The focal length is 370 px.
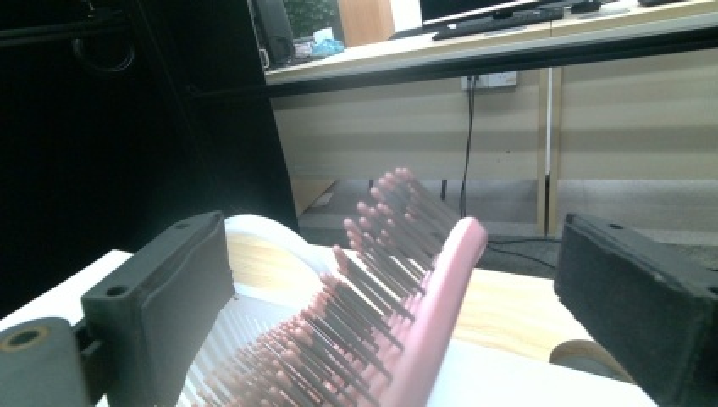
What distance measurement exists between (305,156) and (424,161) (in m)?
0.567

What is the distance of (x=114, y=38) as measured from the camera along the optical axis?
124.3 cm

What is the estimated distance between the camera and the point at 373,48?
1.595 metres

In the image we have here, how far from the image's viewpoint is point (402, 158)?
58.30 inches

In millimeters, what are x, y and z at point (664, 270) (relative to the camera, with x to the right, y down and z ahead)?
(55, 12, 66)

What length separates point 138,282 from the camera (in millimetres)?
60

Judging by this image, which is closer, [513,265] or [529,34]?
[529,34]

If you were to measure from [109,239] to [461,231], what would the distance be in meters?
1.520

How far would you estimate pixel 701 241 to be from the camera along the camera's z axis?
1.175 m

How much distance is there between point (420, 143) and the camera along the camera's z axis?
4.631 ft

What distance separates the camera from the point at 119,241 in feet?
4.352

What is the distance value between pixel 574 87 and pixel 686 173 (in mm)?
413

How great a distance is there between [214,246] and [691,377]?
0.306 ft

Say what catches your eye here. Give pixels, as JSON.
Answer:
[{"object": "pink hairbrush", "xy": [398, 312]}]

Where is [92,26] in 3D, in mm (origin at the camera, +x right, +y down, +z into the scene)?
(-852, -564, 1169)

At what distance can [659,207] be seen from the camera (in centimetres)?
133.5

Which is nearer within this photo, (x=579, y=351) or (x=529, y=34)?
(x=579, y=351)

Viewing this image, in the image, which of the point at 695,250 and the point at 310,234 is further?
the point at 310,234
